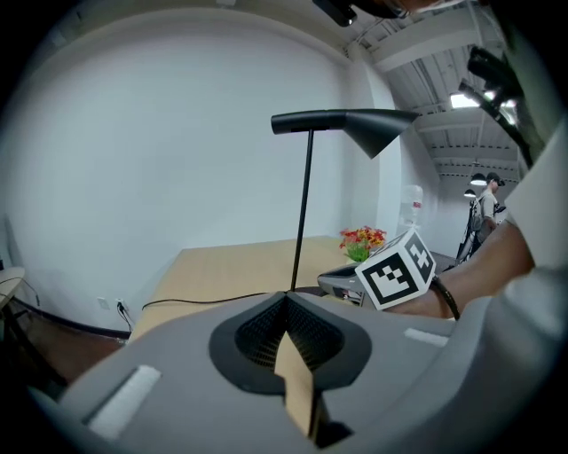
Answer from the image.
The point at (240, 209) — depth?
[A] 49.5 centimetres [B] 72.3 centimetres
[B]
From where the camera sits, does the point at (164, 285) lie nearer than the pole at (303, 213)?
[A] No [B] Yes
[A]
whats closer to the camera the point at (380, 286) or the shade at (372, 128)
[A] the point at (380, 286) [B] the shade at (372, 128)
[A]
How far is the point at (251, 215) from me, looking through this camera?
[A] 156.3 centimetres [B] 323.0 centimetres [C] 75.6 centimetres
[C]
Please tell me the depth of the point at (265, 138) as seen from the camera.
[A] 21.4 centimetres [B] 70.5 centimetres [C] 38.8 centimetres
[B]
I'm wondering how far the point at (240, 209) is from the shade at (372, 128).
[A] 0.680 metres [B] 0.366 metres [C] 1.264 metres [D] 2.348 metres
[A]
